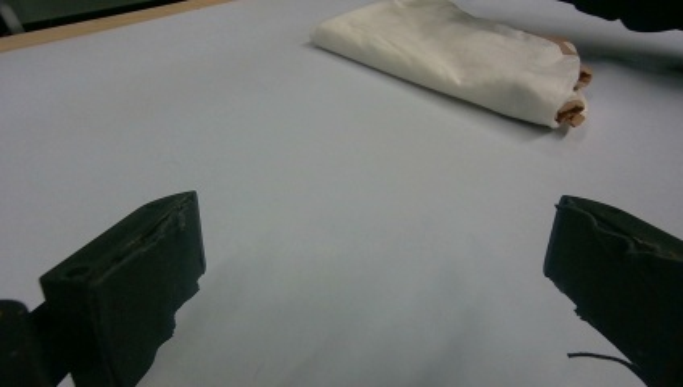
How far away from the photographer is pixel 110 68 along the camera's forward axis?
0.913 feet

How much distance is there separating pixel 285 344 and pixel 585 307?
9.9 centimetres

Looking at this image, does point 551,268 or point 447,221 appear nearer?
point 551,268

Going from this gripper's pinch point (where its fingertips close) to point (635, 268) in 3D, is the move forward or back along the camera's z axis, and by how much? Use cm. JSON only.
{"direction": "back", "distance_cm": 4.8}

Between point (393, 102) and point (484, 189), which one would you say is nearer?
point (484, 189)

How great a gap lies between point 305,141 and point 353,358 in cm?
13.3

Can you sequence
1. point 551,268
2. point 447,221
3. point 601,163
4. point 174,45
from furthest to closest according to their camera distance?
point 174,45 → point 601,163 → point 447,221 → point 551,268

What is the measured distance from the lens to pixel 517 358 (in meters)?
0.132

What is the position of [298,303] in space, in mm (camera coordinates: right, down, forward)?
(-18, 45, 144)

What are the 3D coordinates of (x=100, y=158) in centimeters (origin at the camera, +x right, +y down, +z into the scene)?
(-14.0, -2.0, 20.1)

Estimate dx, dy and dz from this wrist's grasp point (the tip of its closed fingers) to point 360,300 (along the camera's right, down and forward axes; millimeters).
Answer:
(-2, 37, 32)

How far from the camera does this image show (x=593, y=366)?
0.131 meters

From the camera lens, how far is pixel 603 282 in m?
0.072

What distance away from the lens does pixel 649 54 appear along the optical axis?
14.14 inches

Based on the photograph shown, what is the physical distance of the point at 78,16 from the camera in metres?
1.415

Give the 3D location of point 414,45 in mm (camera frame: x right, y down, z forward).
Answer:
(62, -126, 297)

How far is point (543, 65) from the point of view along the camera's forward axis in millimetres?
262

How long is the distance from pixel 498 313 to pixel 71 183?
22.1cm

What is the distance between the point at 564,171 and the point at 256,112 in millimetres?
202

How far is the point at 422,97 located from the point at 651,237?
0.216 meters

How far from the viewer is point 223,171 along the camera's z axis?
0.648 ft

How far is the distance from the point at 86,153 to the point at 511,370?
243 mm

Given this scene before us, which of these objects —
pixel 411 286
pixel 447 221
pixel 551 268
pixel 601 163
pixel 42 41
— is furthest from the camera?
pixel 42 41

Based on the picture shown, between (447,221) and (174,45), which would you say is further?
(174,45)

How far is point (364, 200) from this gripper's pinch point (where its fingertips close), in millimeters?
72

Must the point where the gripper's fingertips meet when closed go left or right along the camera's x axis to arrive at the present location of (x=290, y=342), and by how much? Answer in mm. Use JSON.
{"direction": "left", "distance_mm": 29}

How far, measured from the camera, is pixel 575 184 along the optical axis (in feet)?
0.670
